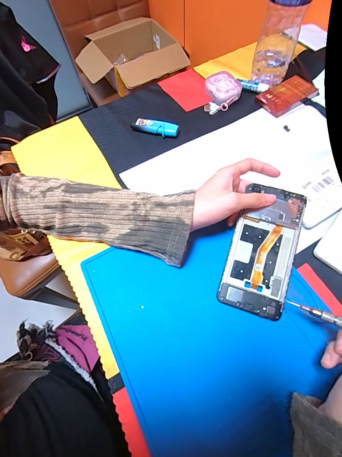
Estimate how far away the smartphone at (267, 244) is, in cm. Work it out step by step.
Opposite edges: (278, 188), (246, 311)
Real size across the view ≈ 15.0 cm
Size in the image = √((278 - 246)² + (311 - 188)²) = 127 px
Focal length ≈ 220 px
Distance from the camera = focal length · real size / size in the image = 220 · 15.0 / 127 = 26.0 cm
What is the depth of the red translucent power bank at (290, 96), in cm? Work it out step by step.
Opposite edges: (264, 109), (310, 83)
Real size across the view ≈ 9.6 cm
Size in the image = √((310 - 264)² + (109 - 83)²) = 53 px
Distance from the camera = focal length · real size / size in the image = 220 · 9.6 / 53 = 39.8 cm
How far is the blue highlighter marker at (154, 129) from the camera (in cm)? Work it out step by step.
Opposite edges: (131, 124), (178, 132)
Real size across the view ≈ 8.3 cm
Size in the image = √((178 - 131)² + (132 - 124)²) = 48 px
Distance from the camera = focal length · real size / size in the image = 220 · 8.3 / 48 = 38.0 cm
